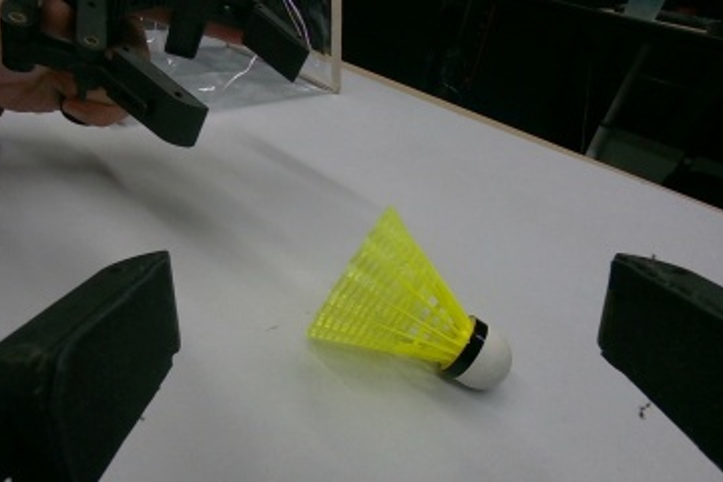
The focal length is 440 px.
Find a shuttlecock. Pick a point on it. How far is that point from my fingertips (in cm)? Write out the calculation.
Where the fingertips would meet: pixel (384, 274), depth ≈ 11.2 cm
Shuttlecock: pixel (390, 312), depth ≈ 17.1 cm
Forward = object depth − fingertip depth = 17.1 − 11.2 = 5.9 cm
Right of the fingertips ≈ 0.7 cm
Down from the fingertips ≈ 1.9 cm
Distance = √(forward² + right² + down²) = √(5.9² + 0.7² + 1.9²) = 6.2 cm
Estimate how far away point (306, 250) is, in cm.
24.8
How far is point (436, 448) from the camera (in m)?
0.162
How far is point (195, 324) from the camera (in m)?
0.192
